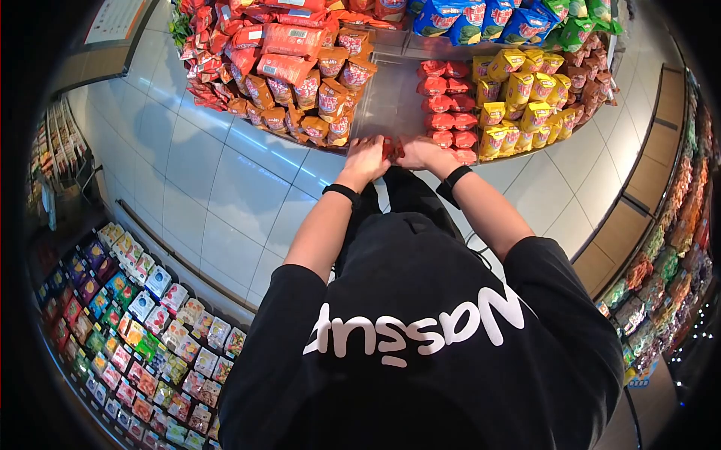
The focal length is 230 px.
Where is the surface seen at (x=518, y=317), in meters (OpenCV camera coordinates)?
(0.149, 0.098, 0.193)

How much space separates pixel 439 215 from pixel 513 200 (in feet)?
4.17

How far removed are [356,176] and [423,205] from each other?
0.27 meters

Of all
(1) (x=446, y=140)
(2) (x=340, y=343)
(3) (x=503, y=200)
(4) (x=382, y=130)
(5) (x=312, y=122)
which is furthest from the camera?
(4) (x=382, y=130)

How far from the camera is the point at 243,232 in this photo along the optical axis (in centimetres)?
164.5

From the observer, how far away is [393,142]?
1.968 ft

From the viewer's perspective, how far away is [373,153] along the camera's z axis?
1.650ft

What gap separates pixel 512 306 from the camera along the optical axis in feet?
0.68

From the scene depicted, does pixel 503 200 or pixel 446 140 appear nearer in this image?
pixel 503 200

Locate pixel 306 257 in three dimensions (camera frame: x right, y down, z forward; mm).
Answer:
(-96, 48, 312)

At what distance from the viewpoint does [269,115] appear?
44.7cm

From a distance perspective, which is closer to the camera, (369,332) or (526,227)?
(369,332)

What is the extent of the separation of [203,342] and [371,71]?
2.35m

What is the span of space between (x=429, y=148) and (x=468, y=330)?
0.37 m

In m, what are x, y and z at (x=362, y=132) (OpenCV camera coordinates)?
(-0.041, -0.288, 0.696)

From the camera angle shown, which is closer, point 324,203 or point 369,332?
point 369,332

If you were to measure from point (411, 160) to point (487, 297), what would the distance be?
332 millimetres

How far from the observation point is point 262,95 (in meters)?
0.39

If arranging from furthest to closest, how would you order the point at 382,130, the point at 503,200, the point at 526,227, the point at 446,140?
the point at 382,130 → the point at 446,140 → the point at 503,200 → the point at 526,227

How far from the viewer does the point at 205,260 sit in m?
1.80

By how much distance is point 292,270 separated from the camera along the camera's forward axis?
0.30m

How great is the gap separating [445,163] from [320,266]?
0.976 feet

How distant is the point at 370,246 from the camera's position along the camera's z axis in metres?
0.49
